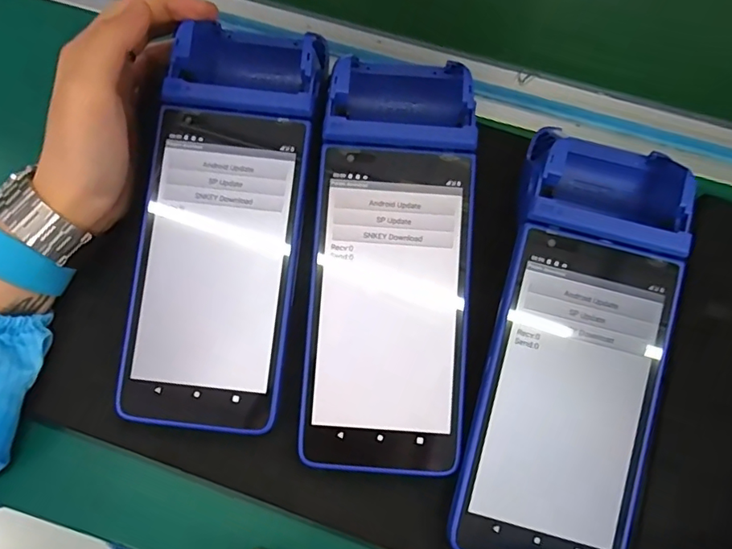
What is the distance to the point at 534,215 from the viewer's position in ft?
0.83

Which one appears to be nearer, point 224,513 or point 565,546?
point 565,546

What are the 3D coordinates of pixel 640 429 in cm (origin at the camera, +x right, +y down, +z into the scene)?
(13.1, 7.4, 24.3)

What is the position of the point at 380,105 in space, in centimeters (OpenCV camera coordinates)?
(0.9, -10.3, 31.0)

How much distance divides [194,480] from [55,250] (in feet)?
0.50

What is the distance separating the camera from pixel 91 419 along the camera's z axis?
0.896ft

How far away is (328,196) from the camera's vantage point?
0.26 m

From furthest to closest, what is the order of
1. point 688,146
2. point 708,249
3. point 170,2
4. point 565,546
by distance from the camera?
point 688,146 > point 708,249 > point 170,2 > point 565,546

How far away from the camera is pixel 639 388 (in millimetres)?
245

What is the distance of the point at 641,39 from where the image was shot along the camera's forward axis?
0.95 metres

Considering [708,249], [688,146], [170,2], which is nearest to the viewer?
[170,2]

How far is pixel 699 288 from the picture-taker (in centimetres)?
29.3

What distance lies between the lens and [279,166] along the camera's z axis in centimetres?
26.4

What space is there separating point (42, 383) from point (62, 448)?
0.131 ft

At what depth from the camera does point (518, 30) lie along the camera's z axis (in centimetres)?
99.2

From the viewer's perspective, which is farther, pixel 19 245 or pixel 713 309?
pixel 713 309

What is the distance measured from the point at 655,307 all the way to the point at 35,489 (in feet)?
1.11

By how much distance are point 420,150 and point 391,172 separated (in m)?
0.02

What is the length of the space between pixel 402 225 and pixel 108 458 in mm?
213

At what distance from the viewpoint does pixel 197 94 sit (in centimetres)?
26.7

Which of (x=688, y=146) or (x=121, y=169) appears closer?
(x=121, y=169)

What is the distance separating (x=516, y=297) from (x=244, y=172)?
0.15 m

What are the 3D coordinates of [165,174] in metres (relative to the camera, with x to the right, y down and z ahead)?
(-0.104, -0.052, 0.264)
